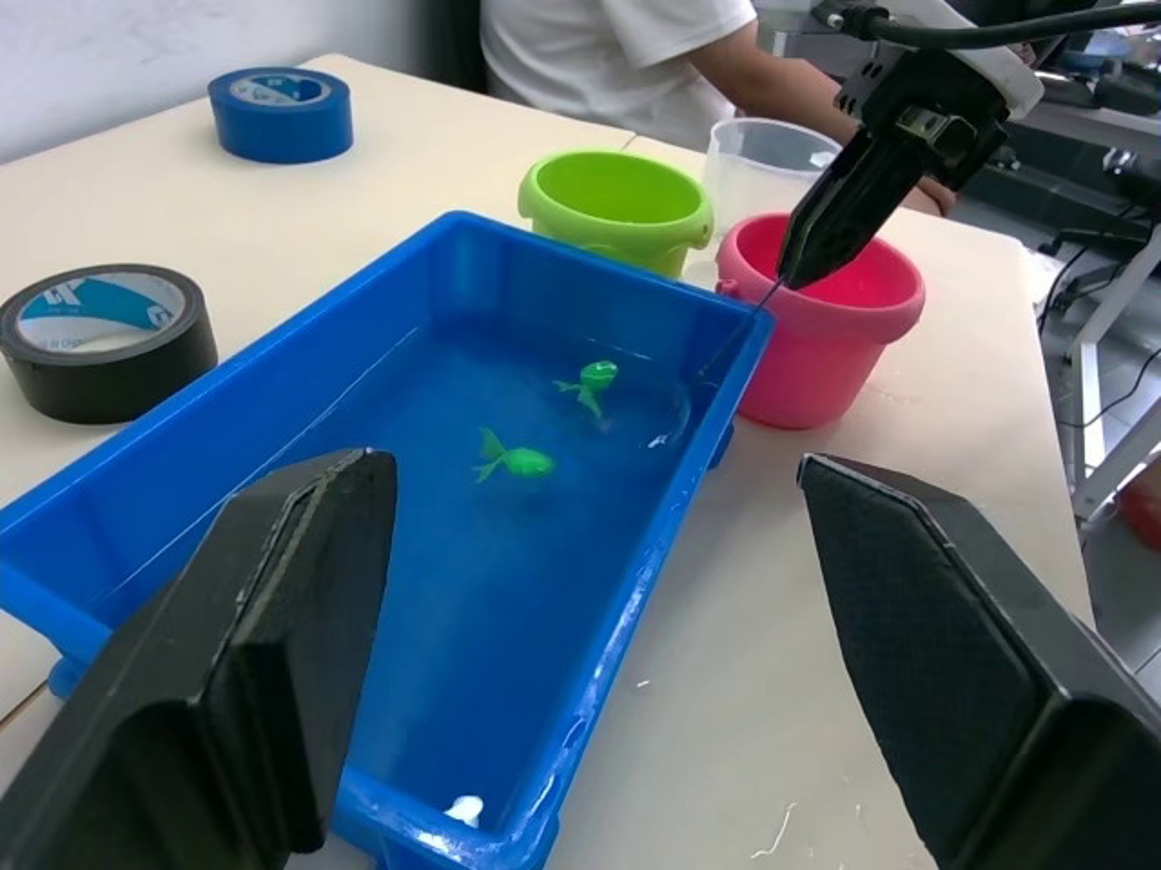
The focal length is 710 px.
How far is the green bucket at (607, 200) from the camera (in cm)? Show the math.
Actual size ≈ 11.5 cm
Edge pixels: (526, 174), (710, 235)
Size in pixels = √((710 - 526)² + (235 - 174)²) = 194 px
Depth = focal length × actual size / size in pixels = 710 × 11.5 / 194 = 42.1 cm
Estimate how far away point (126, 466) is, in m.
0.23
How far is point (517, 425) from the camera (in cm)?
35.1
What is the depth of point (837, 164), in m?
0.30
